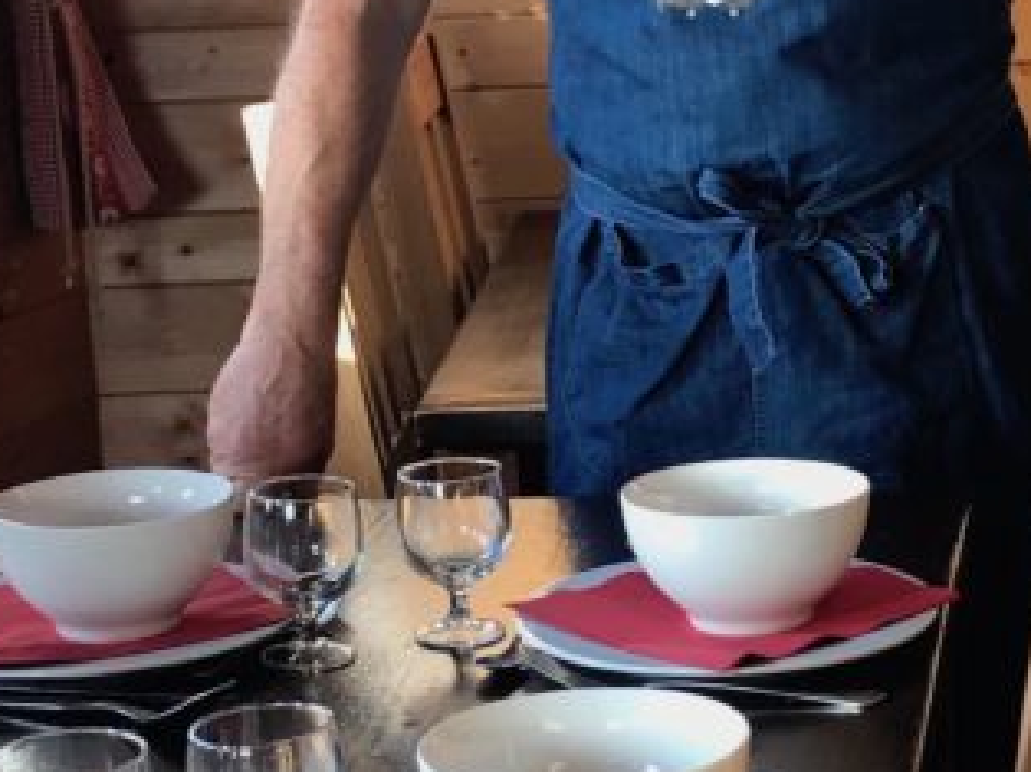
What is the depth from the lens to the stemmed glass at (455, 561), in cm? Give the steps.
Opposite edges: (449, 456), (463, 665)
Actual size across the line of sight ≈ 13.4 cm
Size in pixels = √((463 − 449)² + (665 − 456)²) = 209 px
Focal length ≈ 2930 px
Depth = focal length × actual size ÷ size in pixels = 2930 × 13.4 ÷ 209 = 187.9 cm
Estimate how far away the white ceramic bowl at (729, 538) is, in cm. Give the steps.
Opposite edges: (620, 509), (869, 509)
Actual size across the line of sight ≈ 15.4 cm
Size in pixels = 869 − 620 = 249 px
Depth = focal length × actual size ÷ size in pixels = 2930 × 15.4 ÷ 249 = 181.2 cm
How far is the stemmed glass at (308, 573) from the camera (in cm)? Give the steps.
Opposite edges: (306, 473), (306, 675)
Actual size across the line of sight ≈ 12.9 cm
Size in pixels = 675 − 473 = 202 px
Depth = focal length × actual size ÷ size in pixels = 2930 × 12.9 ÷ 202 = 187.1 cm
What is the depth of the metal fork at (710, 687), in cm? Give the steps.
Opposite edges: (511, 660), (870, 711)
Actual size across the line of sight ≈ 21.7 cm
Size in pixels = √((870 − 511)² + (711 − 660)²) = 363 px
Depth = focal length × actual size ÷ size in pixels = 2930 × 21.7 ÷ 363 = 175.2 cm
